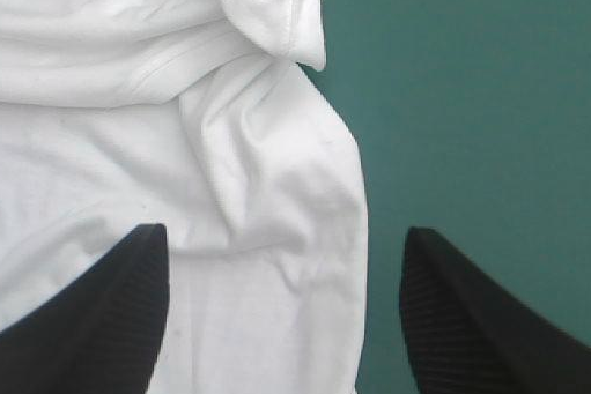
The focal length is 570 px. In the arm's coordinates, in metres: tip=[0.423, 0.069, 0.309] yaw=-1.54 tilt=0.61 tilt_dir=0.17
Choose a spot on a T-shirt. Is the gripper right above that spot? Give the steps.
T-shirt: at (86, 109)
Going straight down, the gripper lands at: (313, 261)
Gap right in the image ≈ -0.148 m
Gap up in the image ≈ 0.093 m
Image right, in the arm's axes = (cos(yaw), sin(yaw)) = (cos(-1.54), sin(-1.54)) = (0.031, -1.000)
Image up, in the arm's axes = (-sin(yaw), cos(yaw)) = (1.000, 0.031)
Move = gap right × image right + gap up × image up = -0.148 × (0.031, -1.000) + 0.093 × (1.000, 0.031) = (0.088, 0.151) m
New position = tip + move = (0.423, 0.069) + (0.088, 0.151) = (0.511, 0.220) m
Length of the move = √(0.088² + 0.151²) = 0.175 m
Lined up (within 0.02 m)? 0.175 ≥ 0.02, so no
